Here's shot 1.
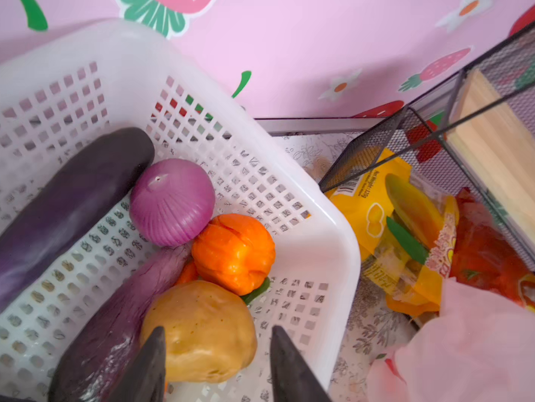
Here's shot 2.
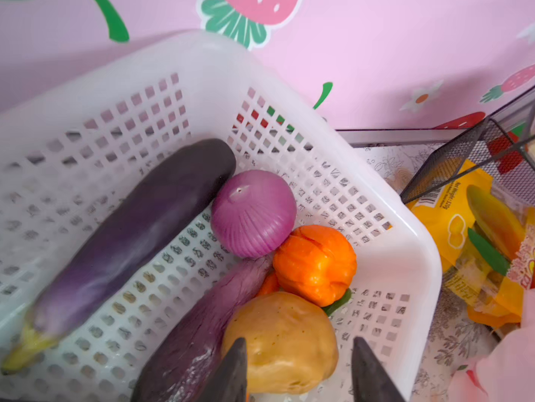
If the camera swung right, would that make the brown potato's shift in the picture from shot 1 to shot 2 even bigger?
No.
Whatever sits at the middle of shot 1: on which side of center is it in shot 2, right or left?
Right.
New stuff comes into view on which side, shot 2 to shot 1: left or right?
Right.
